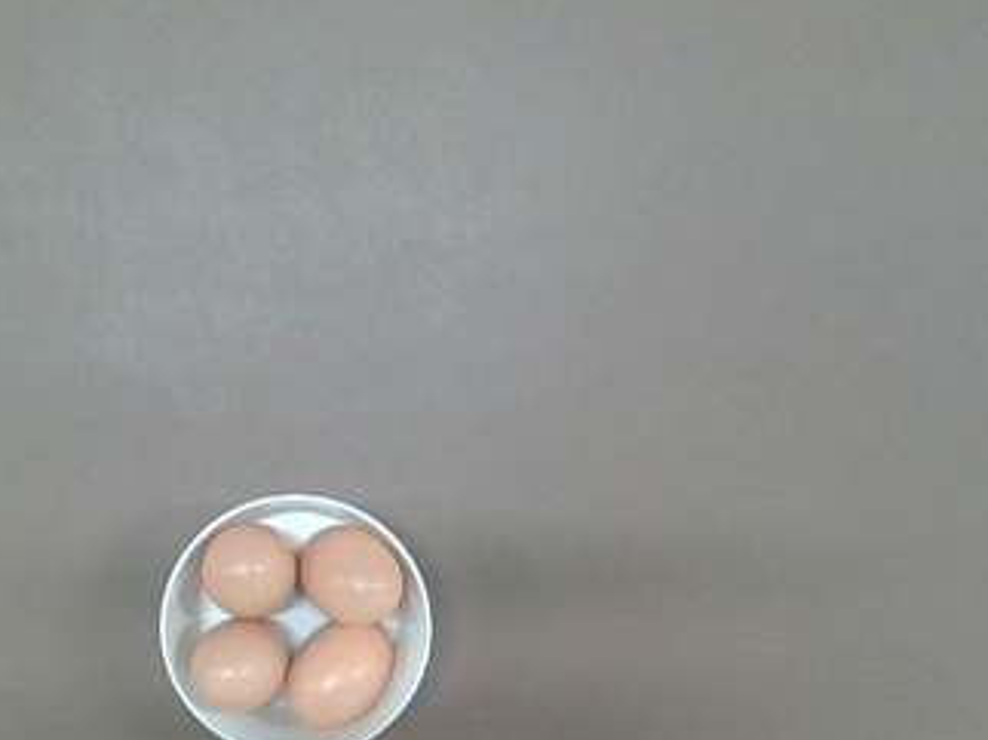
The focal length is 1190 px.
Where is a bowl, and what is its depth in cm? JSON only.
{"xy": [268, 732], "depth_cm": 53.5}
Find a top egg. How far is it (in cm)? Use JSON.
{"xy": [250, 572], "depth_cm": 51.4}
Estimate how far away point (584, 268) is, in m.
0.551
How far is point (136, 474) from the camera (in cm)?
55.7
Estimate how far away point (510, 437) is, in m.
0.560
